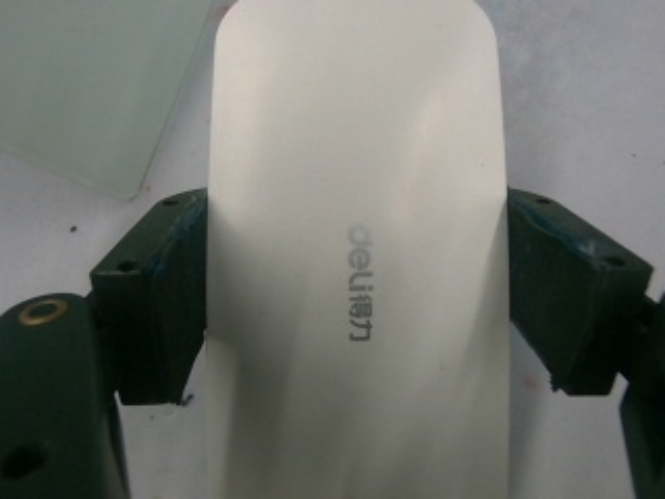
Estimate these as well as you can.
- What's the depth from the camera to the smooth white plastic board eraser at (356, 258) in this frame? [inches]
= 3.8
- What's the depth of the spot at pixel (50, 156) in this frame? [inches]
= 5.2
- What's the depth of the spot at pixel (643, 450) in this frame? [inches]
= 2.6
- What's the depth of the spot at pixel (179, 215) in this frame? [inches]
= 3.6
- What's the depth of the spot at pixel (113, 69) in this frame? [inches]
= 5.6
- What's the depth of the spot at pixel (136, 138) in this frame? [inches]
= 6.0
